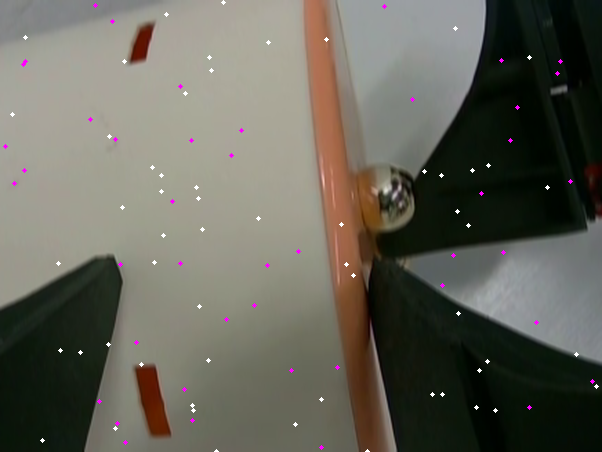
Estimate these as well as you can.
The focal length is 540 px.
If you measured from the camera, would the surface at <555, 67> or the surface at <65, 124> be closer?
The surface at <65, 124>.
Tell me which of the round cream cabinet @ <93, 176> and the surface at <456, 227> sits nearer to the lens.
The round cream cabinet @ <93, 176>.
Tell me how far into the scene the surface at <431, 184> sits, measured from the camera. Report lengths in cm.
22.9 centimeters.
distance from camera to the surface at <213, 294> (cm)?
14.5 centimeters.
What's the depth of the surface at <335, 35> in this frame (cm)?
18.0 centimeters.
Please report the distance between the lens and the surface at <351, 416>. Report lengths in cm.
14.3 centimeters.
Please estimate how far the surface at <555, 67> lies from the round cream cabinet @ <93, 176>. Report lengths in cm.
16.6 centimeters.
